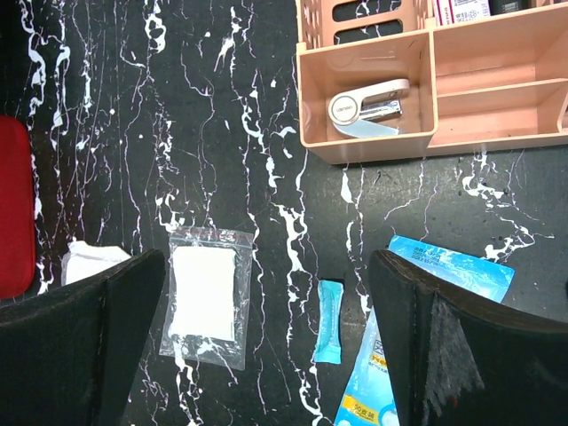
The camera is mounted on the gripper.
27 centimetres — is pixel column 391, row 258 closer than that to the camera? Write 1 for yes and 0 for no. 1
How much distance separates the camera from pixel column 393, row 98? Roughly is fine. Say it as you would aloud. twenty-eight centimetres
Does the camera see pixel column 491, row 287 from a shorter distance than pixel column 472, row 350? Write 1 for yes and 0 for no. 0
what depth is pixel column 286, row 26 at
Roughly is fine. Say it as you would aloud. thirty-two centimetres
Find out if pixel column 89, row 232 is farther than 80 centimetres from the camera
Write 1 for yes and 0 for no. 0
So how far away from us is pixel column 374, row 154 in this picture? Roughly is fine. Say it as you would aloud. twenty-seven centimetres
